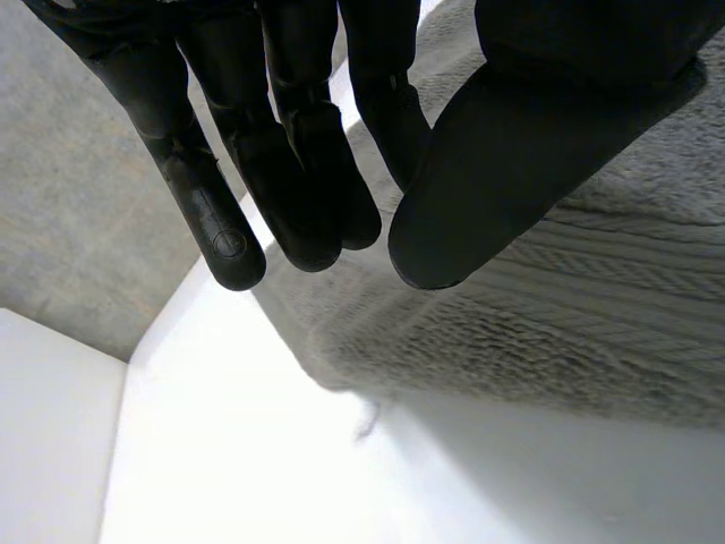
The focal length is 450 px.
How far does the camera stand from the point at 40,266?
622mm

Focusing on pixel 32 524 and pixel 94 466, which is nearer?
pixel 32 524

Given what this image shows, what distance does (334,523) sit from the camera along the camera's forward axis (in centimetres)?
18.4

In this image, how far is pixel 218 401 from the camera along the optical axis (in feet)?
1.13

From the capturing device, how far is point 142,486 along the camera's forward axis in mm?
366

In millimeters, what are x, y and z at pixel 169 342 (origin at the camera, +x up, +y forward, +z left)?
(-84, 554, 243)

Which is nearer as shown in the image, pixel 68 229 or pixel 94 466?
pixel 94 466

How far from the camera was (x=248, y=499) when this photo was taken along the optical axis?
0.24 meters

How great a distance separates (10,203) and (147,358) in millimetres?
277

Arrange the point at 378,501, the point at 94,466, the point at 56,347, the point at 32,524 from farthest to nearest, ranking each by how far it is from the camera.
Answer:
the point at 56,347 → the point at 94,466 → the point at 32,524 → the point at 378,501

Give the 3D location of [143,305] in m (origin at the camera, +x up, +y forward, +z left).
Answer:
(-0.046, 0.688, 0.343)

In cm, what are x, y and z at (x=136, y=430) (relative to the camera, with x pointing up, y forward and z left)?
(-16.2, 46.3, 23.8)

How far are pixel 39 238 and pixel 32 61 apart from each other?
22.8cm

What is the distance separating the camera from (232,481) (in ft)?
0.87

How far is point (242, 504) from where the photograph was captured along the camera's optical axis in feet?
0.80

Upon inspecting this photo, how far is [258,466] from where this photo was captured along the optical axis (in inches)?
9.92

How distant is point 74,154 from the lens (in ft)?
1.97

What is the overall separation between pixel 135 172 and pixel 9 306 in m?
0.26

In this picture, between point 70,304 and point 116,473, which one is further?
point 70,304

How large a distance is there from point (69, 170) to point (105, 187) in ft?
0.16

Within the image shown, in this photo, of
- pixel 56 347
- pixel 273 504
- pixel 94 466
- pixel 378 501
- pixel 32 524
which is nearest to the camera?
pixel 378 501

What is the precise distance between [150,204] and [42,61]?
0.21 meters

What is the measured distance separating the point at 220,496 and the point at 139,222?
0.51 metres
